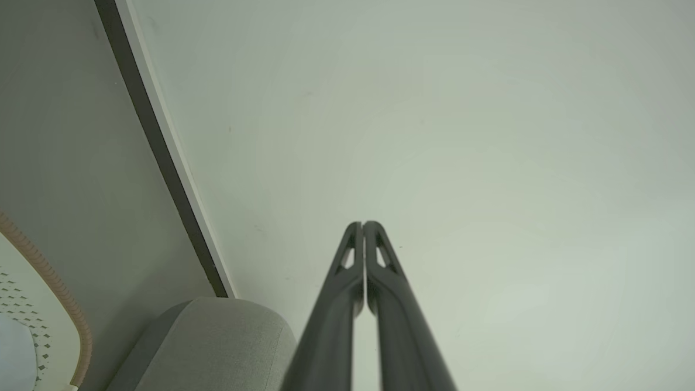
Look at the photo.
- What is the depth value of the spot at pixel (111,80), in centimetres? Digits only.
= 57.3
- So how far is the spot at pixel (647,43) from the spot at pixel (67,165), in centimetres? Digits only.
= 104.9
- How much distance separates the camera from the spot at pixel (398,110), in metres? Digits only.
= 0.599
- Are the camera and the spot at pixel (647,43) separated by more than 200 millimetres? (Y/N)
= Y
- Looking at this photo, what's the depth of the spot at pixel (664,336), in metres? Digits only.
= 0.944
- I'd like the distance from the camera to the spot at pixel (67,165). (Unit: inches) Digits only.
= 19.2
